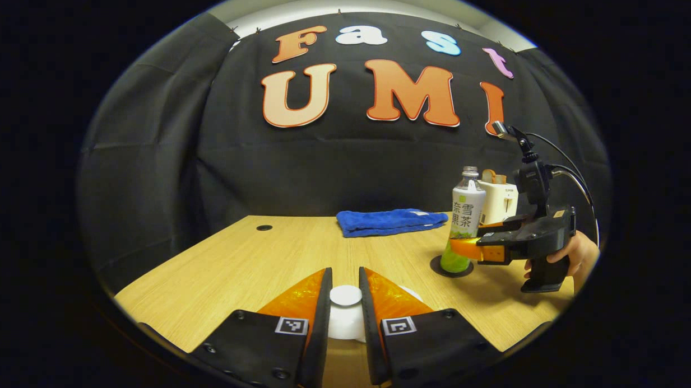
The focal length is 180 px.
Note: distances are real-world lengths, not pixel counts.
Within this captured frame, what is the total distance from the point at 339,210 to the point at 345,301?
0.620 metres

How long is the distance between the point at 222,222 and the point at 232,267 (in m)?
0.548

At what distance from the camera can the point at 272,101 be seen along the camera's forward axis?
2.041ft

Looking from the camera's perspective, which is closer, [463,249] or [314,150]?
[463,249]

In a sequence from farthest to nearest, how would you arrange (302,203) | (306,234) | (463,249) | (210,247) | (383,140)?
1. (302,203)
2. (383,140)
3. (306,234)
4. (210,247)
5. (463,249)

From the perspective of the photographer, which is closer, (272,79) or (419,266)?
(419,266)

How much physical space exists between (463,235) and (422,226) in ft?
0.984

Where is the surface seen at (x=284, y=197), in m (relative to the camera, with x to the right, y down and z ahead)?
(-0.251, 0.018, 0.713)

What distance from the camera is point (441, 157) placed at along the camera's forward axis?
62.6 cm

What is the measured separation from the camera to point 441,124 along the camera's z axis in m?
0.584

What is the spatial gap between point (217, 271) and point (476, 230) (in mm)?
512

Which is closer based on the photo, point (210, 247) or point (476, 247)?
point (476, 247)

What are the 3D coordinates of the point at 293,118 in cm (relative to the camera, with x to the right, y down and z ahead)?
(-20.5, -34.2, 64.0)

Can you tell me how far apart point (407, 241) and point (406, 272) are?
0.556 ft

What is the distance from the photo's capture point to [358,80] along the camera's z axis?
579 mm

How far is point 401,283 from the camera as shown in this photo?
0.918 ft

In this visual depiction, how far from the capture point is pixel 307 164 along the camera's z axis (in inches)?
26.59

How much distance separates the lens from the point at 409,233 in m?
0.532

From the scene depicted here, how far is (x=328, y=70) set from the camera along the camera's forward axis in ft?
1.890

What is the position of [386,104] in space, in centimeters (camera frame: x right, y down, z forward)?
(16.0, -38.5, 59.4)

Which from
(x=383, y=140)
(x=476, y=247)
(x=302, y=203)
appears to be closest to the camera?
(x=476, y=247)

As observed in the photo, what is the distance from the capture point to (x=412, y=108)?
0.584 metres

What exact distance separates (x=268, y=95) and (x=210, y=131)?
12.53 inches
